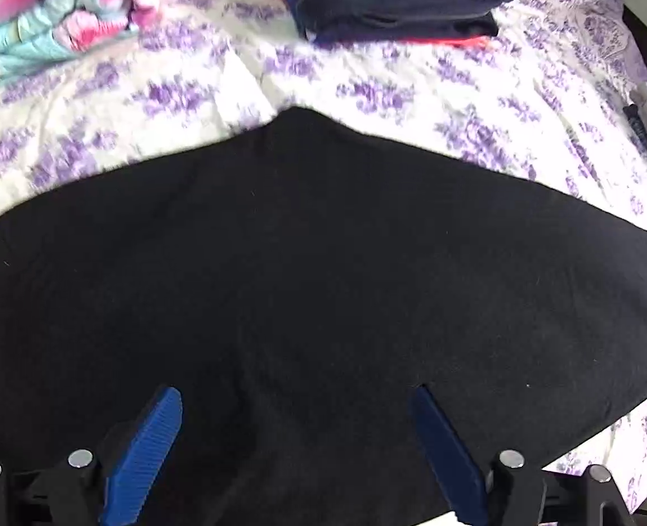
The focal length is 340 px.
Operator: need distance the spot at column 147, row 392 to the floral bed seen at column 355, row 100
In centimeters, please.
Robot: 24.1 cm.
Operator: What's the distance from my viewpoint to the spot at column 419, row 302? In centimeters, please.
Robot: 18.1 cm.
Operator: From this vantage point, how far off is the spot at column 502, row 178? In centimeters, please.
Robot: 22.6 cm.
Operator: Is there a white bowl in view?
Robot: No.
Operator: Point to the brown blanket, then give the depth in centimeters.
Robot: I can't find the brown blanket in this picture.
